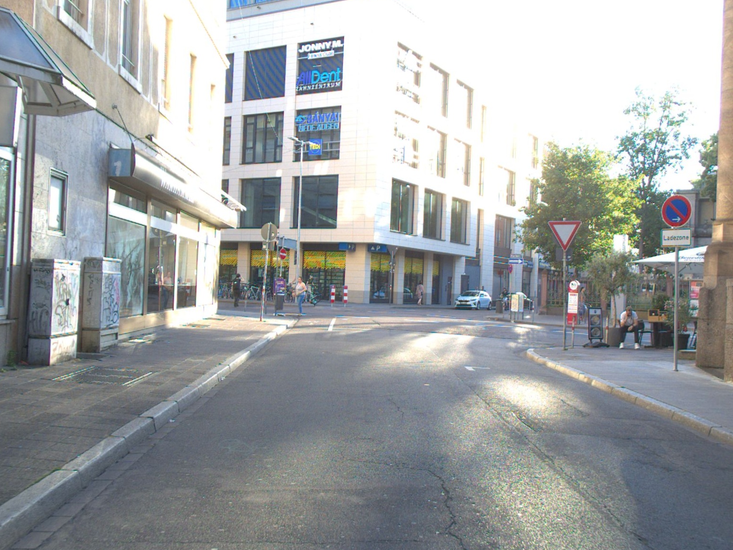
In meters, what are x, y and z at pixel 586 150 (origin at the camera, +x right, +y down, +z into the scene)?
(12.76, -6.88, 44.81)

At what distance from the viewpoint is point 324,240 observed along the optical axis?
51061mm

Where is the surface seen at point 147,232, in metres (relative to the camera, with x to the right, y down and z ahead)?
(-5.02, -0.92, 17.39)

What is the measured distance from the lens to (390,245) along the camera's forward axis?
5076 centimetres

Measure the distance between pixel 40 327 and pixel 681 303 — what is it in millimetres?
16684

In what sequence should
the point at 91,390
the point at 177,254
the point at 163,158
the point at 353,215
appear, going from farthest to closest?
the point at 353,215, the point at 177,254, the point at 163,158, the point at 91,390

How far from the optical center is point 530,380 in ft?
42.1

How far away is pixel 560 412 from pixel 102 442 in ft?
17.8

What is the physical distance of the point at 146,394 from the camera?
30.0 feet

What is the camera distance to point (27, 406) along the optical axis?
7.84 m

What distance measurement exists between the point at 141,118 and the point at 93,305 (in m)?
4.99

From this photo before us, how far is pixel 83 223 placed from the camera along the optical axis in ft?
43.2

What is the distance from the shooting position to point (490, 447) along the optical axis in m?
7.14

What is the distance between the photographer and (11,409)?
7.57m

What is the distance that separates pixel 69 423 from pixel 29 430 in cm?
44

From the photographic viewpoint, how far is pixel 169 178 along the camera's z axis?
16.9 metres

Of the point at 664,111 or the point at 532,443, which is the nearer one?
the point at 532,443

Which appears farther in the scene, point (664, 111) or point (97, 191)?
point (664, 111)

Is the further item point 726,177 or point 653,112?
point 653,112

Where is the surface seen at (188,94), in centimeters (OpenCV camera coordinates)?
(-501, -484, 2135)

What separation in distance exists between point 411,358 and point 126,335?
6.10 m

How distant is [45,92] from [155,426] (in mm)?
5276

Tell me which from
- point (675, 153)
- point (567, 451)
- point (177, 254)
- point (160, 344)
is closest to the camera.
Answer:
point (567, 451)
